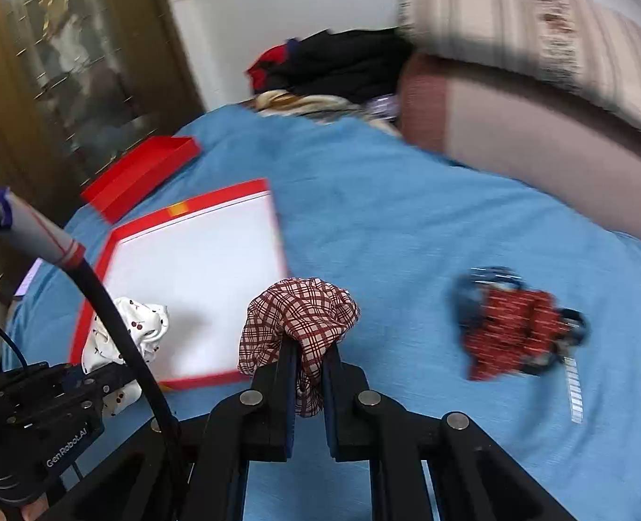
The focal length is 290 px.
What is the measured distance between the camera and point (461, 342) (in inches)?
8.88

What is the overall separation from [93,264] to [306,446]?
0.413 meters

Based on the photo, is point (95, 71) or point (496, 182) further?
point (95, 71)

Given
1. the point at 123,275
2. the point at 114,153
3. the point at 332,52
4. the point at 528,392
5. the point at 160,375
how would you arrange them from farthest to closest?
1. the point at 114,153
2. the point at 332,52
3. the point at 123,275
4. the point at 160,375
5. the point at 528,392

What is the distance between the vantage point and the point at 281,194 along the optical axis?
1.290ft

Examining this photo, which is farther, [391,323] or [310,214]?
[310,214]

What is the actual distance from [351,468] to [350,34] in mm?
790

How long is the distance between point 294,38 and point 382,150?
49.9cm

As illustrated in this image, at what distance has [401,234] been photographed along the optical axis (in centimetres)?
31.9

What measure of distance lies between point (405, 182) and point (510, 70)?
26.6 centimetres

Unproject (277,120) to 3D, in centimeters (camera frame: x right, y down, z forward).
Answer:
(-8.2, -27.9, 52.2)

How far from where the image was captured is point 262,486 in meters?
0.165

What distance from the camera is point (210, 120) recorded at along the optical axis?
0.564 meters

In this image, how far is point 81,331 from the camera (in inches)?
9.71

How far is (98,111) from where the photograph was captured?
64.1cm

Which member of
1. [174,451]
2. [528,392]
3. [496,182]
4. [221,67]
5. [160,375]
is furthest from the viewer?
[221,67]

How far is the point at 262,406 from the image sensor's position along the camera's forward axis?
0.235 feet

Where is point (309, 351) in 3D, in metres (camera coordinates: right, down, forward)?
(-0.004, 0.034, 0.104)

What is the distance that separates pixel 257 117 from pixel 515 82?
50.7 cm

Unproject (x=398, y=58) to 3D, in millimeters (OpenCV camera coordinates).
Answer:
(170, -423, 479)

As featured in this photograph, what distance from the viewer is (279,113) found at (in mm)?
554

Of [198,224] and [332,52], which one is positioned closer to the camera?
[198,224]
